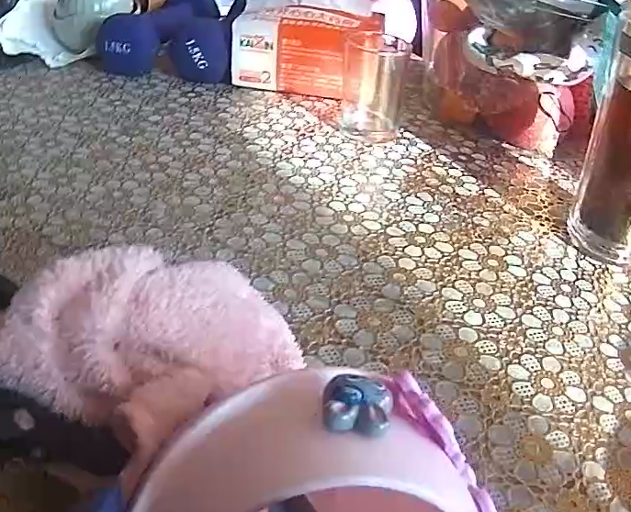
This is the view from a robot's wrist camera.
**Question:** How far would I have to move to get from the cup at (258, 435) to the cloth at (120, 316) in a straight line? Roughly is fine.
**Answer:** 8 cm

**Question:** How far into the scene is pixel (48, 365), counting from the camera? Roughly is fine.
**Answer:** 19 cm

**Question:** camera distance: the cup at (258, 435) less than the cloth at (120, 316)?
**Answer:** Yes

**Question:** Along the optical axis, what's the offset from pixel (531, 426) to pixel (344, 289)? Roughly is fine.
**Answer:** 7 cm

